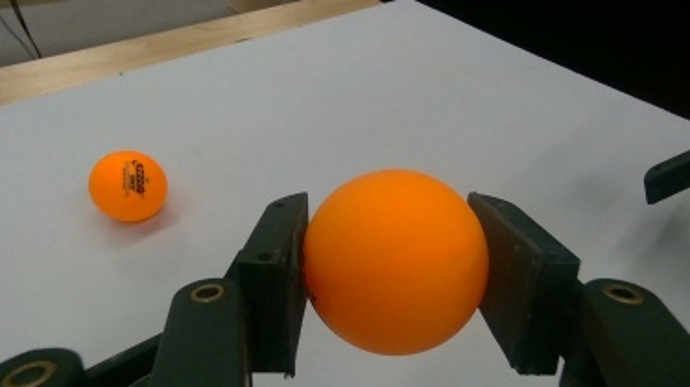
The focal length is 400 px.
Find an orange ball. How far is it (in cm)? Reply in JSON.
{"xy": [128, 181], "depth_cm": 21.0}
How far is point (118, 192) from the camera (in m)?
0.210
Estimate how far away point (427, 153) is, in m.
0.316
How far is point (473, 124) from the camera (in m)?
0.352
